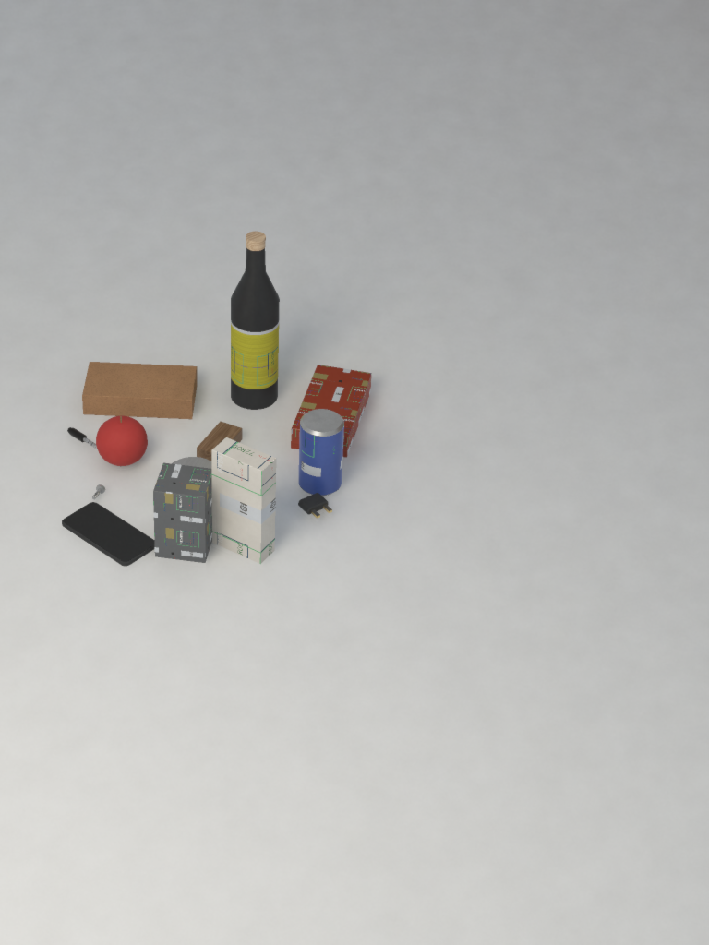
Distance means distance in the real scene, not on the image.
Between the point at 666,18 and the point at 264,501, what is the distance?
201.9 cm

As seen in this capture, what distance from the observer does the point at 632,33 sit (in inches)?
171.58

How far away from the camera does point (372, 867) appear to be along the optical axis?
2.511 meters

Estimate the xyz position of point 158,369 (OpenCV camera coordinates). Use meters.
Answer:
(-0.315, -0.165, 3.255)

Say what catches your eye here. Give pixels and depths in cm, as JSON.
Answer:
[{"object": "box", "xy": [183, 512], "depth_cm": 289.4}]

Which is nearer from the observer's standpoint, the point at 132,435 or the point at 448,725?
the point at 448,725

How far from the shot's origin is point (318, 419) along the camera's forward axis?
3.029m

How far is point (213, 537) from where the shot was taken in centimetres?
297.6

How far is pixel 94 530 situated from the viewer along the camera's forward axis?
298.4cm

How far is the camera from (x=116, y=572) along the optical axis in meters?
2.925

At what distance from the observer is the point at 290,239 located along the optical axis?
11.981ft

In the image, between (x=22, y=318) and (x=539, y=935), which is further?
(x=22, y=318)

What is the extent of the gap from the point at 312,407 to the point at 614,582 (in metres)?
0.569

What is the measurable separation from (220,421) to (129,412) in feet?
0.490

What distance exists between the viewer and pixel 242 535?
9.642 ft

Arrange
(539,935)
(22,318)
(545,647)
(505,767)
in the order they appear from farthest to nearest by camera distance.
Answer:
(22,318) > (545,647) > (505,767) > (539,935)

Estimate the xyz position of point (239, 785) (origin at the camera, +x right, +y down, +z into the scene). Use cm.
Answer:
(-14.8, 40.4, 261.0)

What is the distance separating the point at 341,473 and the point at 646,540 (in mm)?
470
